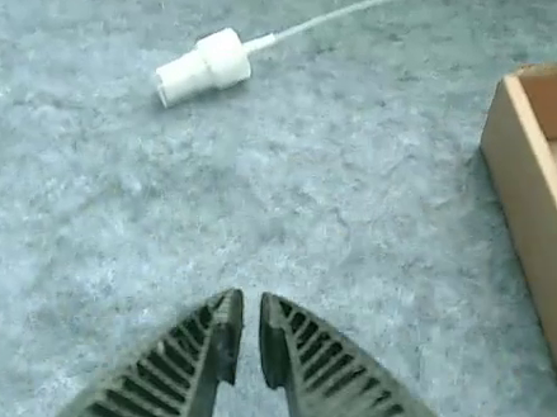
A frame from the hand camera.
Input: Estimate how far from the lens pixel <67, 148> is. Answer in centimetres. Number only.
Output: 24.5
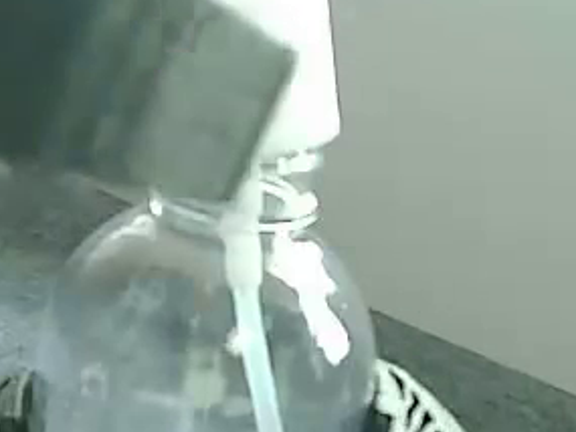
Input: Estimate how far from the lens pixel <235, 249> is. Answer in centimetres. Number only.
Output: 10.0
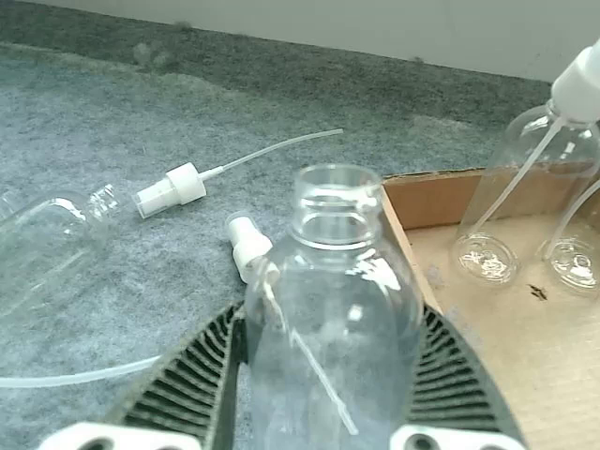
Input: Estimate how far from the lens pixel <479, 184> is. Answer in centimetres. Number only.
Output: 24.2
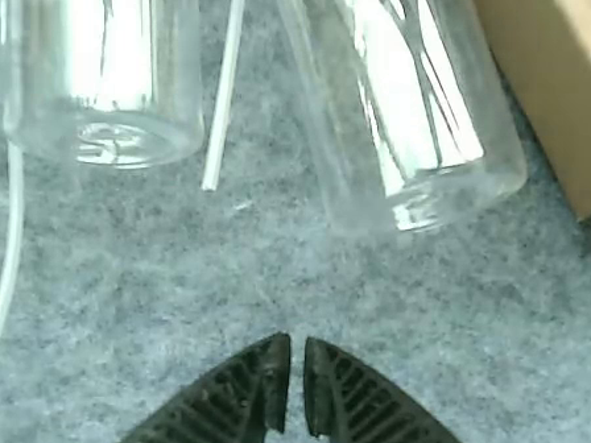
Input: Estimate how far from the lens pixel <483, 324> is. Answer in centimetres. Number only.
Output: 14.0
